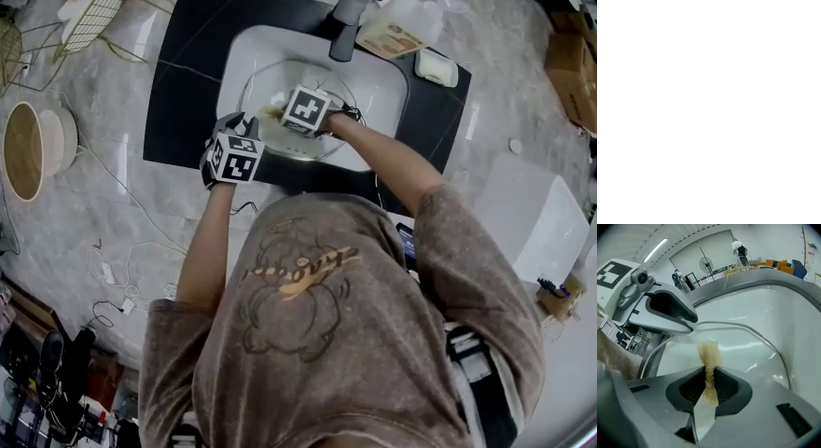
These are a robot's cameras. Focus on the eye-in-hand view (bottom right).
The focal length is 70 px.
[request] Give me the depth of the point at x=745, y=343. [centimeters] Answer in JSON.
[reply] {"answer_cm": 16.6}
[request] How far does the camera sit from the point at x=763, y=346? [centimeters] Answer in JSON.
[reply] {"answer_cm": 14.9}
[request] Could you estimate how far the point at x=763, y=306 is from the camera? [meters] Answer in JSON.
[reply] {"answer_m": 0.128}
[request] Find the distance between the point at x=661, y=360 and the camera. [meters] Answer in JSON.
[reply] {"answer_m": 0.112}
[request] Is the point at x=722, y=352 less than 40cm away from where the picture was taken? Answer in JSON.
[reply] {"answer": true}
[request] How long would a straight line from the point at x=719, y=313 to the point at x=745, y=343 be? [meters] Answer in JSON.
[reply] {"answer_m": 0.108}
